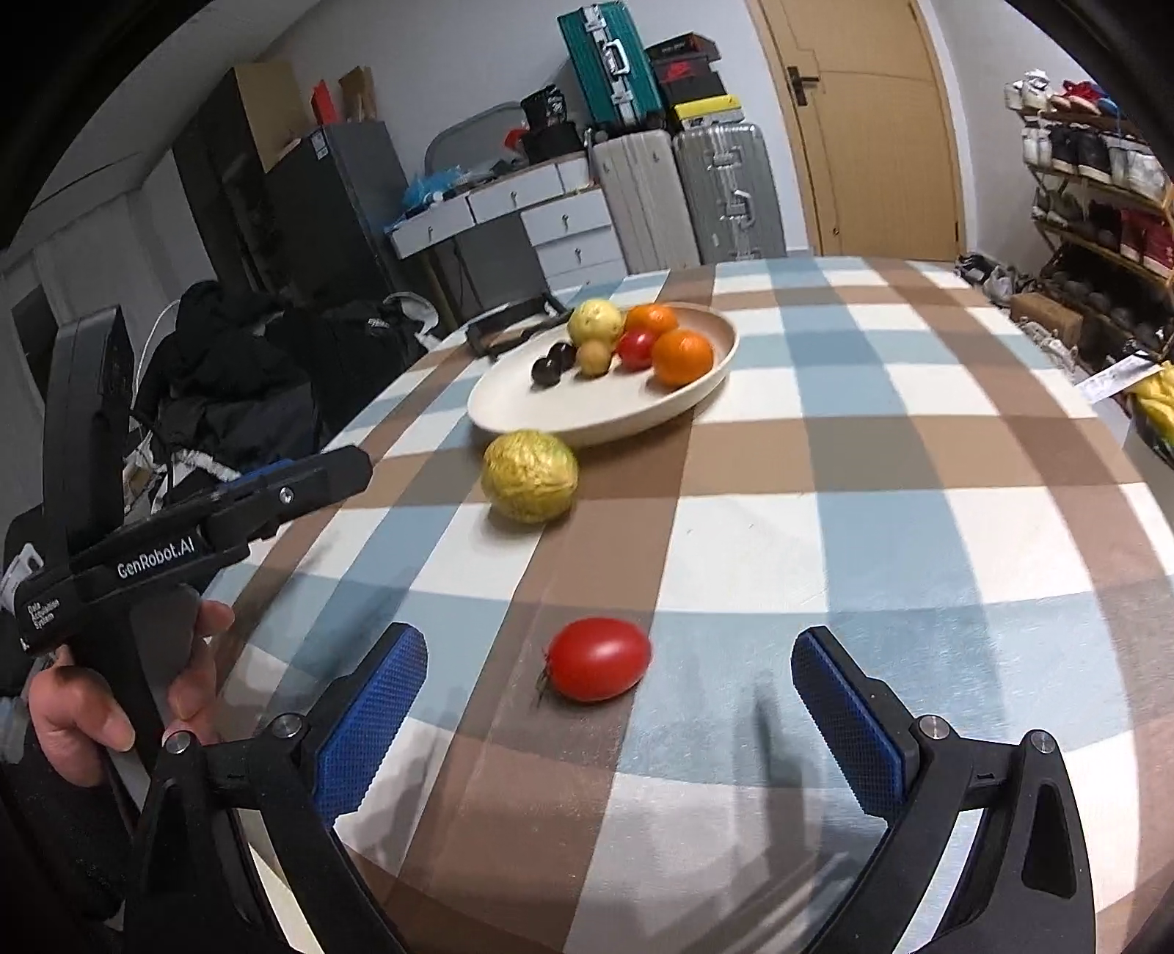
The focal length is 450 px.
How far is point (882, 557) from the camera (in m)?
0.164
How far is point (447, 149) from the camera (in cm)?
189.1
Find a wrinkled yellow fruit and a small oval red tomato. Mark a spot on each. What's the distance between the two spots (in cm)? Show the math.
Wrinkled yellow fruit: at (529, 475), depth ≈ 21.0 cm
Small oval red tomato: at (597, 659), depth ≈ 14.6 cm
Offset in the image plane ≈ 7.4 cm
Depth offset = 21.0 − 14.6 = 6.4 cm
Total distance = √(offset in the image plane² + depth offset²) = √(7.4² + 6.4²) = 9.8 cm
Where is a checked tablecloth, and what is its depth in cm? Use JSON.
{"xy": [918, 514], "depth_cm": 17.2}
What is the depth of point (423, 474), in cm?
32.1
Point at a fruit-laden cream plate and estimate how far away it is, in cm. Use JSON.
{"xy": [507, 399], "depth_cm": 35.2}
